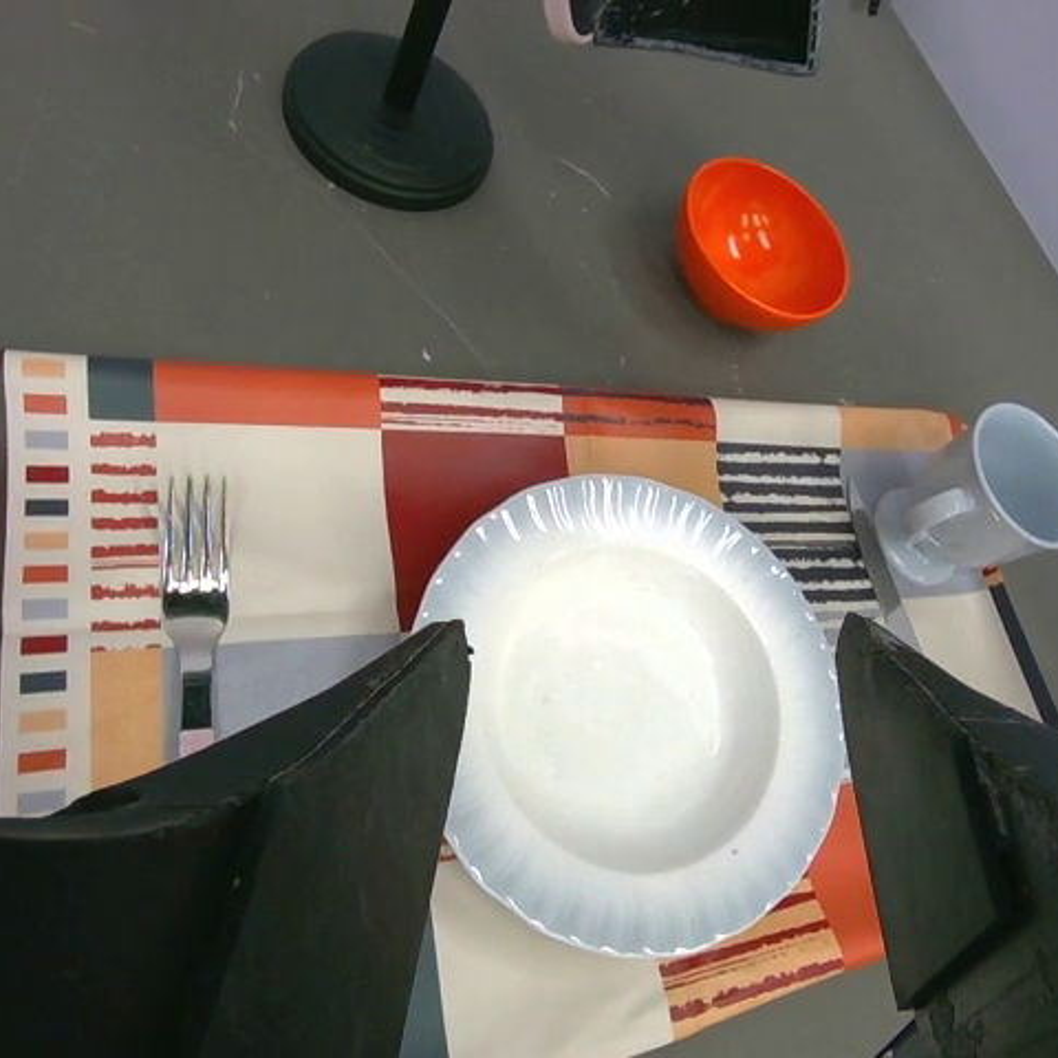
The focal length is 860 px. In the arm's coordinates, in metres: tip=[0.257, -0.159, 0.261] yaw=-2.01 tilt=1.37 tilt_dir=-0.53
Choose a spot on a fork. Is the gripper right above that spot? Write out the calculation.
Fork: at (195, 527)
Going straight down, the gripper lands at: (391, 828)
Error right in the image ~ -0.097 m
Error up in the image ~ 0.110 m
Image right, in the arm's axes = (cos(yaw), sin(yaw)) = (cos(-2.01), sin(-2.01)) = (-0.425, -0.905)
Image up, in the arm's axes = (-sin(yaw), cos(yaw)) = (0.905, -0.425)
Move = error right * image right + error up * image up = -0.097 * (-0.425, -0.905) + 0.110 * (0.905, -0.425) = (0.141, 0.041) m
Goal = tip + move = (0.257, -0.159) + (0.141, 0.041) = (0.398, -0.118) m
Distance to move = sqrt(0.141**2 + 0.041**2) = 0.147 m
Lined up (within 0.02 m)? 0.147 >= 0.02, so no
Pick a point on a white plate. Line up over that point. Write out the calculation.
White plate: at (649, 772)
Going straight down, the gripper lands at: (391, 828)
Error right in the image ~ 0.110 m
Error up in the image ~ 0.032 m
Image right, in the arm's axes = (cos(yaw), sin(yaw)) = (cos(-2.01), sin(-2.01)) = (-0.425, -0.905)
Image up, in the arm's axes = (-sin(yaw), cos(yaw)) = (0.905, -0.425)
Move = error right * image right + error up * image up = 0.110 * (-0.425, -0.905) + 0.032 * (0.905, -0.425) = (-0.018, -0.113) m
Goal = tip + move = (0.257, -0.159) + (-0.018, -0.113) = (0.239, -0.272) m
Distance to move = sqrt((-0.018)**2 + (-0.113)**2) = 0.114 m
Lined up before the move (within 0.02 m)? 0.114 >= 0.02, so no
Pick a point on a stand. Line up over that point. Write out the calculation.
Stand: at (384, 120)
Going straight down, the gripper lands at: (391, 828)
Error right in the image ~ -0.061 m
Error up in the image ~ 0.355 m
Image right, in the arm's axes = (cos(yaw), sin(yaw)) = (cos(-2.01), sin(-2.01)) = (-0.425, -0.905)
Image up, in the arm's axes = (-sin(yaw), cos(yaw)) = (0.905, -0.425)
Move = error right * image right + error up * image up = -0.061 * (-0.425, -0.905) + 0.355 * (0.905, -0.425) = (0.347, -0.096) m
Goal = tip + move = (0.257, -0.159) + (0.347, -0.096) = (0.604, -0.255) m
Distance to move = sqrt(0.347**2 + (-0.096)**2) = 0.360 m
Lined up before the move (within 0.02 m)? 0.360 >= 0.02, so no
